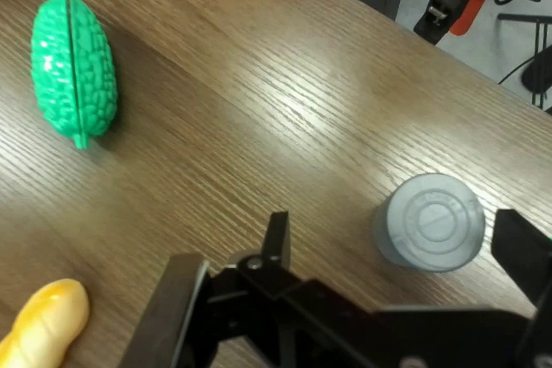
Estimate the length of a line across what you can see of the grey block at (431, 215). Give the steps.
Real size ≈ 4.5 cm
Edges: (420, 269), (441, 173)
Size in pixels = √((441 − 420)² + (269 − 173)²) = 98 px
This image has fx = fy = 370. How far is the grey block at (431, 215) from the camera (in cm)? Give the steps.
Depth = focal length × real size / size in pixels = 370 × 4.5 / 98 = 17.0 cm
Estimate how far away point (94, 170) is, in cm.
25.4
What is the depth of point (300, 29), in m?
0.266
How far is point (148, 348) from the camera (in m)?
0.081
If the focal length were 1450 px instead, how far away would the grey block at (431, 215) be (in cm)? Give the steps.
Depth = focal length × real size / size in pixels = 1450 × 4.5 / 98 = 66.6 cm
